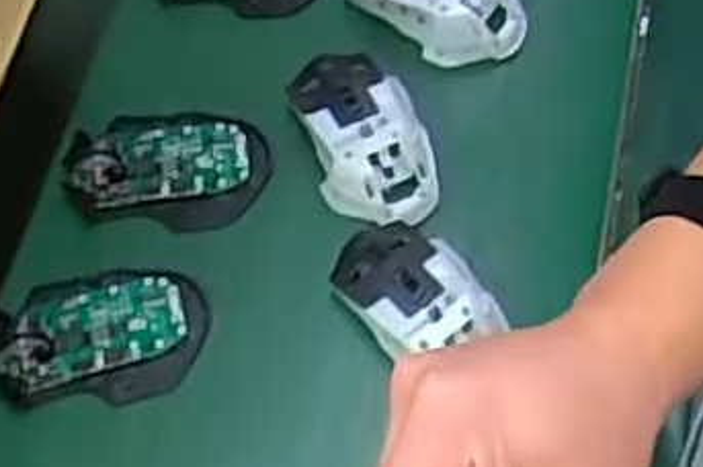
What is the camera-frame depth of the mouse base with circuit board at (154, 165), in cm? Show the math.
Opposite edges: (62, 172), (270, 172)
Actual size across the line of sight ≈ 12.0 cm
Size in pixels = 270 - 62 = 208 px
Focal length ≈ 1190 px
Depth = focal length * actual size / size in pixels = 1190 * 12.0 / 208 = 68.7 cm
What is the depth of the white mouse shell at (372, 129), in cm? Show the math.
Opposite edges: (336, 54), (395, 223)
Actual size across the line of sight ≈ 10.4 cm
Size in pixels = sqrt((395 - 336)^2 + (223 - 54)^2) = 179 px
Depth = focal length * actual size / size in pixels = 1190 * 10.4 / 179 = 69.1 cm
